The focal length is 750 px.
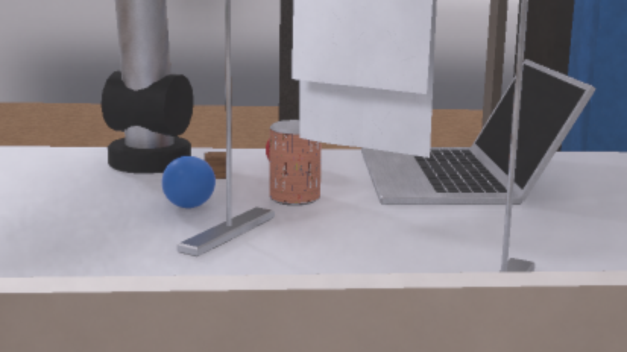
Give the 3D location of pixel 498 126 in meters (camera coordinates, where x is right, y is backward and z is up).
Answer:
(0.327, -1.296, 0.087)

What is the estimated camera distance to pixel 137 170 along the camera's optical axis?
1.21 meters

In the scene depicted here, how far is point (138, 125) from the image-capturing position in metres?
1.22

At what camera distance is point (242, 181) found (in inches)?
46.66

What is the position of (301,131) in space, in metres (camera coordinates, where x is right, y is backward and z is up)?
(-0.014, -0.881, 0.053)

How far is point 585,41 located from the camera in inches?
106.91

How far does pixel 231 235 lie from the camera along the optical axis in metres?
0.94

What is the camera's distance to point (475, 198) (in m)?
1.08

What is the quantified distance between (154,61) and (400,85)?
540 millimetres

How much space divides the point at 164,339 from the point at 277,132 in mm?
646

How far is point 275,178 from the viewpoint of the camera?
3.505 feet

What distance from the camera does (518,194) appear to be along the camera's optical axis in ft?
3.58
